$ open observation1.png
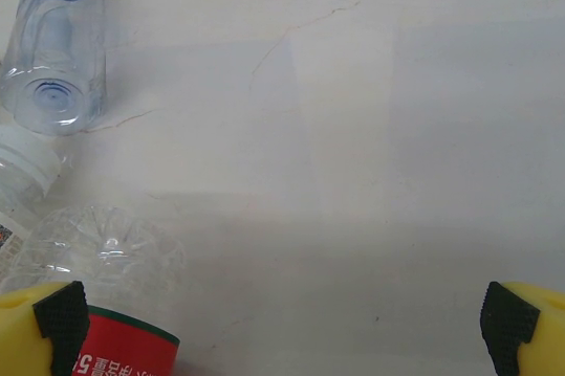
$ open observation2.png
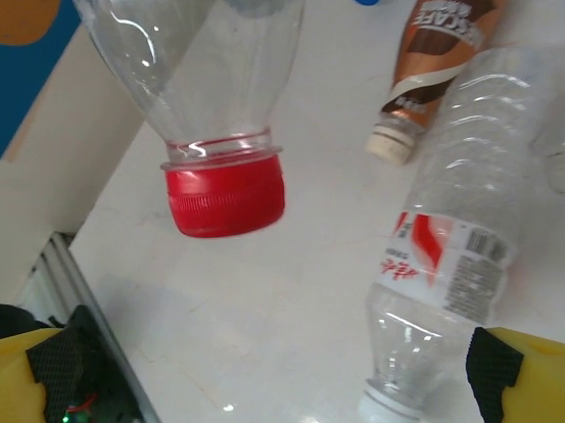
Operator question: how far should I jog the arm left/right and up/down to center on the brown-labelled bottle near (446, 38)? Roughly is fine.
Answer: Right 12 cm; up 5 cm.
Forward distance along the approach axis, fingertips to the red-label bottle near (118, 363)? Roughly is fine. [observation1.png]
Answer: 1 cm.
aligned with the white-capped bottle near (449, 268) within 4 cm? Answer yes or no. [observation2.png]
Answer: No.
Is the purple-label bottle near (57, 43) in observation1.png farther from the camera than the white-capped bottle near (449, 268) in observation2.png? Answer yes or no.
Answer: Yes.
